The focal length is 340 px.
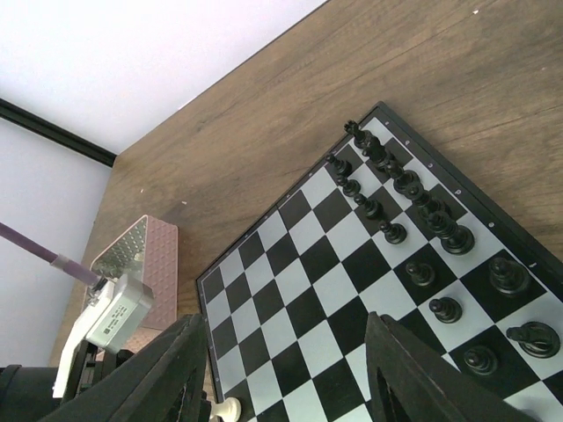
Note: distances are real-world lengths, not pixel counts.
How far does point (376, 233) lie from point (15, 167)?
2.732 feet

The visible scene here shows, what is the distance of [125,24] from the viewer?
1.843 feet

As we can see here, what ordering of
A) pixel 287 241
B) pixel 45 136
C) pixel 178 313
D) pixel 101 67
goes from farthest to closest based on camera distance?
1. pixel 45 136
2. pixel 101 67
3. pixel 178 313
4. pixel 287 241

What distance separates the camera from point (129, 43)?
59.4 cm

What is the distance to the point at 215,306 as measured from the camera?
14.19 inches

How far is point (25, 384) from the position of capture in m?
0.21

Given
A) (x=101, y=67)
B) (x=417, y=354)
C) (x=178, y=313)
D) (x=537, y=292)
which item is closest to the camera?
(x=417, y=354)

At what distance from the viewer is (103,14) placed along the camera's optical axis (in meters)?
0.55

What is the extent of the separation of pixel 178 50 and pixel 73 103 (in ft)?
1.01

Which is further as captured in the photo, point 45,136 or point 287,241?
point 45,136

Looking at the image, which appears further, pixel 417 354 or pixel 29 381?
pixel 29 381

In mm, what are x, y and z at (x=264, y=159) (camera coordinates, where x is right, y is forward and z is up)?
(-19, 430, 64)

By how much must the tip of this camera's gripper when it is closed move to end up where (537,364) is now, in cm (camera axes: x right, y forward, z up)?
(13.0, 7.8, -4.4)

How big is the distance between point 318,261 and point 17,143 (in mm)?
810

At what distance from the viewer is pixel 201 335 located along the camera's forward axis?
3.70 inches

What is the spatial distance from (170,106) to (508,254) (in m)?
0.69

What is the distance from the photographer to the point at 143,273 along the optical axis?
42.4 centimetres

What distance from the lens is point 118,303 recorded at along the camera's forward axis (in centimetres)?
22.0

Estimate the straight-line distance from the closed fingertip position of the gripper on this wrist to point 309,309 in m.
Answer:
0.19

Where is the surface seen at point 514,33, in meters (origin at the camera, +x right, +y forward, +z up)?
(0.184, 0.267, 0.139)

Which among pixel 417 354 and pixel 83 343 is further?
pixel 83 343

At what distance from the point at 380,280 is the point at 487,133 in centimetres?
13.5

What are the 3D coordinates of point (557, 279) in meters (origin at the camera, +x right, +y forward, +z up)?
(0.147, 0.180, -0.036)

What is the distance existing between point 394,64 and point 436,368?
0.34 m

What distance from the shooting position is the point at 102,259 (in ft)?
1.83

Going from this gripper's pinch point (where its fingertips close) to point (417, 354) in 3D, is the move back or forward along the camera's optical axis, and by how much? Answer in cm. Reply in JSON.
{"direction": "back", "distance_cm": 2.7}

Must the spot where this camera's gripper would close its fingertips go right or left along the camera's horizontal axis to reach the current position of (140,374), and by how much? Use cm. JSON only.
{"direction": "left", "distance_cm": 2.7}
